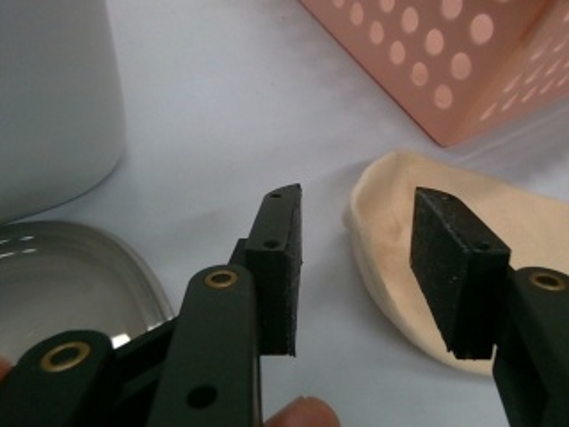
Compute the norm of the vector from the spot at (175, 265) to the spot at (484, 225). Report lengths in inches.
3.5 inches

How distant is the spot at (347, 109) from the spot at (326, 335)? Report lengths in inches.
4.1 inches

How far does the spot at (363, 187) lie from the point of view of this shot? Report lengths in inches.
5.4 inches

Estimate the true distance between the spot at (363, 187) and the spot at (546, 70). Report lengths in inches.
3.9 inches

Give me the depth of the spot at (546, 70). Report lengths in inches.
6.1 inches

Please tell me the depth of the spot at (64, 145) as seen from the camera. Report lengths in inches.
4.4 inches

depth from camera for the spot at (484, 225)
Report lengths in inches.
3.1 inches

